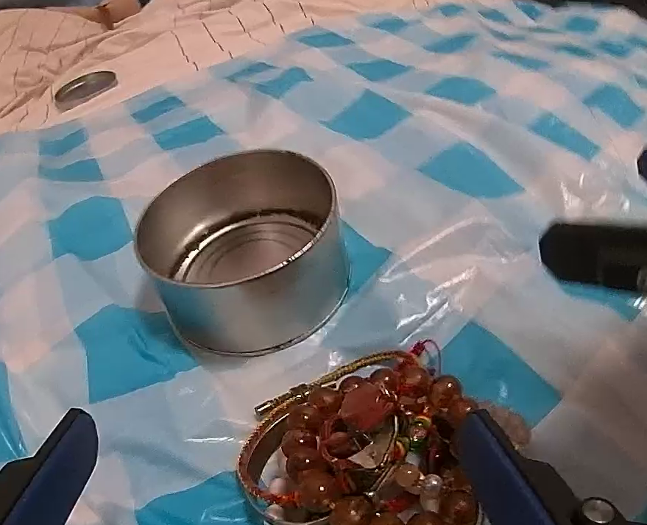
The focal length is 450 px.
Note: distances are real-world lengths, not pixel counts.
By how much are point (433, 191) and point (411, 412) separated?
15.1 cm

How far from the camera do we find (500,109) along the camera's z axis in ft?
1.115

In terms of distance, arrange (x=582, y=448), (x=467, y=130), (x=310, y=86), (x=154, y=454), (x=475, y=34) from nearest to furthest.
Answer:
1. (x=582, y=448)
2. (x=154, y=454)
3. (x=467, y=130)
4. (x=310, y=86)
5. (x=475, y=34)

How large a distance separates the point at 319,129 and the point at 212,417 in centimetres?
24.3

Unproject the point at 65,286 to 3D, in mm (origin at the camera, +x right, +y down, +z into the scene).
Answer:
(-145, 12, 227)

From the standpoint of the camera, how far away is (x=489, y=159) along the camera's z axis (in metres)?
0.279

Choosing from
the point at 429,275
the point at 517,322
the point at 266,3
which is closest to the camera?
the point at 517,322

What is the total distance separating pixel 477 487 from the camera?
0.314 feet

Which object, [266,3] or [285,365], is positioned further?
[266,3]

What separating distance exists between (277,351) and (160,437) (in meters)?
0.067

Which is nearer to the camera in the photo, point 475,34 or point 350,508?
point 350,508

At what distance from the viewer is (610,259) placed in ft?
0.330

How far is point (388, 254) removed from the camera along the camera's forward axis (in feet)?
0.770

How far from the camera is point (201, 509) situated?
139 millimetres

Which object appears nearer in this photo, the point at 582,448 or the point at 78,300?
the point at 582,448

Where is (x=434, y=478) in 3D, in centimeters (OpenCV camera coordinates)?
(3.7, 6.8, 13.0)

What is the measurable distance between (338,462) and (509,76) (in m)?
0.383

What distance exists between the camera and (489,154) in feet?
0.929

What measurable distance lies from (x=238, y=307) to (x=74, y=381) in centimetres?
9.1

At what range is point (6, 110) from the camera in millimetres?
599

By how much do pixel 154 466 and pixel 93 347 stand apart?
0.255ft

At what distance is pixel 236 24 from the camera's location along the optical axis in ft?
2.279

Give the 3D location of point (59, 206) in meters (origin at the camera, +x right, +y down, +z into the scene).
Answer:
(-0.185, -0.042, 0.280)
